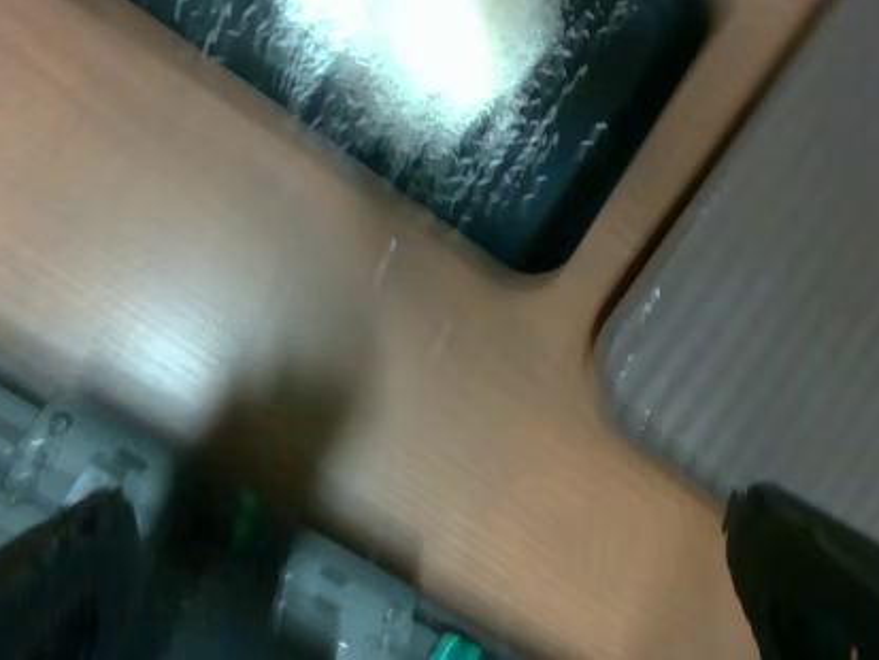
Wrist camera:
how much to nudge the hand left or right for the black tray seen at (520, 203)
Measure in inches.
1.9in right
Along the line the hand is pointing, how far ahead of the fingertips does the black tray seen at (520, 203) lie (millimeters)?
271mm
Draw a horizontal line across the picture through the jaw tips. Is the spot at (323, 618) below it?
yes
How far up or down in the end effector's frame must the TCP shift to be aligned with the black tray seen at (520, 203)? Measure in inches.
2.0in down
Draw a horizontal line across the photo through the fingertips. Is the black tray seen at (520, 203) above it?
yes
